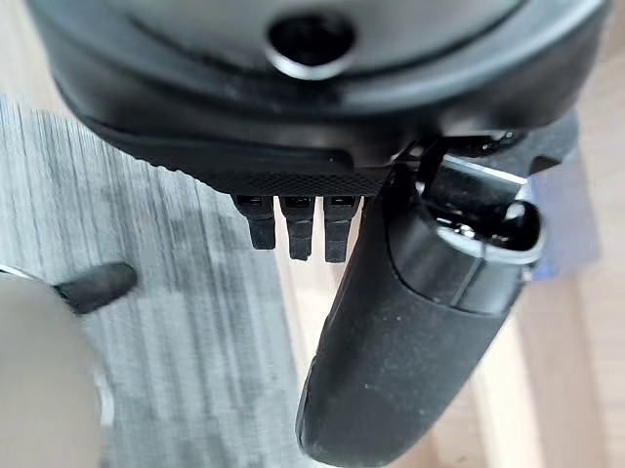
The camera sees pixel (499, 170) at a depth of 5 cm.
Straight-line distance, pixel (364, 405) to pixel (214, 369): 61 cm.
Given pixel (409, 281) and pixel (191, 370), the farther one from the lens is pixel (191, 370).
